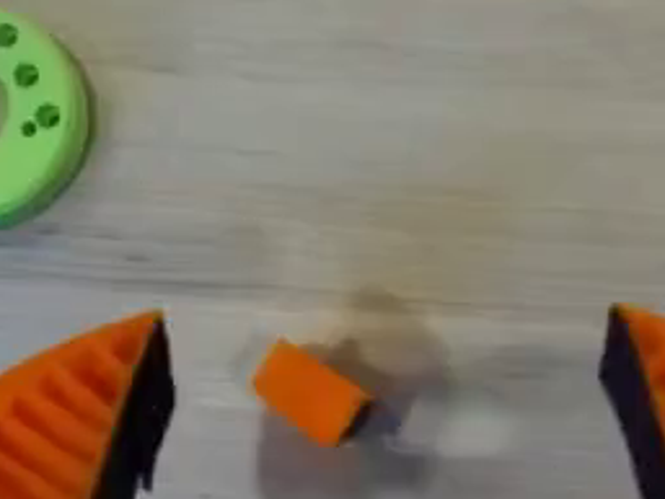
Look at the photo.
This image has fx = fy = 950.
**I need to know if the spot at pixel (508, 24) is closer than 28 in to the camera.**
yep

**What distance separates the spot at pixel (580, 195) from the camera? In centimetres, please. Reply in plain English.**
The spot at pixel (580, 195) lies at roughly 37 cm from the camera.

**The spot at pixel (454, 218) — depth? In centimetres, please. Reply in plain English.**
The depth of the spot at pixel (454, 218) is 37 cm.

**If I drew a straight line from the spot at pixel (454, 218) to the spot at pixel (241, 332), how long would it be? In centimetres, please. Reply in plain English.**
In the real scene, the spot at pixel (454, 218) and the spot at pixel (241, 332) are separated by 9 cm, point to point.

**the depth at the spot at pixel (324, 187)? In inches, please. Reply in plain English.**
The spot at pixel (324, 187) is at a depth of 15 in.

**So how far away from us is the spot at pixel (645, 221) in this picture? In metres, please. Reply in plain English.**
The spot at pixel (645, 221) has a depth from the camera of 0.36 m.

